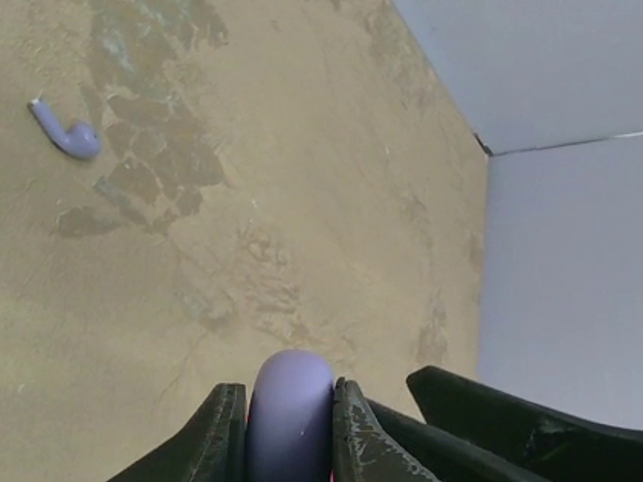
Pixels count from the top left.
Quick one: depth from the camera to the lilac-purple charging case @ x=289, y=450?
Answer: From the lens, the lilac-purple charging case @ x=289, y=450 is about 12.7 centimetres away.
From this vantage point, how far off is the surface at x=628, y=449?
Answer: Seen from the camera, the surface at x=628, y=449 lies at a depth of 19.5 centimetres.
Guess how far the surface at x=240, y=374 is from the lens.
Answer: Relative to the camera, the surface at x=240, y=374 sits at a depth of 35.0 centimetres.
